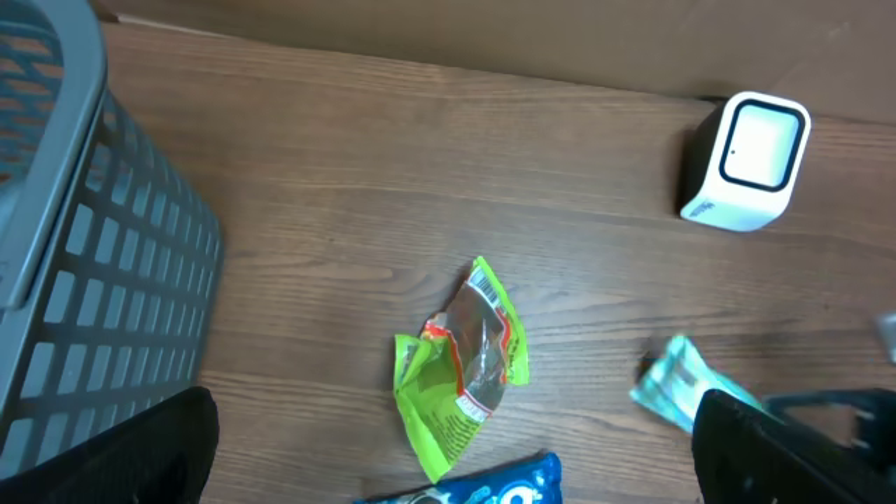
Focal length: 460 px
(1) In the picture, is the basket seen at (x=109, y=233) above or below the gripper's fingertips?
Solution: above
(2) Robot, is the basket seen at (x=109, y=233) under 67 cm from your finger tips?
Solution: yes
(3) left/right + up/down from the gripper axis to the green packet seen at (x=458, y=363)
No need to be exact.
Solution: right 1 cm, then down 20 cm
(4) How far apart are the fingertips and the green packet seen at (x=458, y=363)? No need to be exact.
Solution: 32 cm
